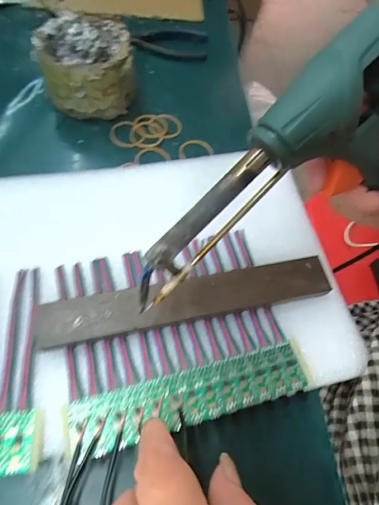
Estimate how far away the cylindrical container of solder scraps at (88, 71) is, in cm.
32.5
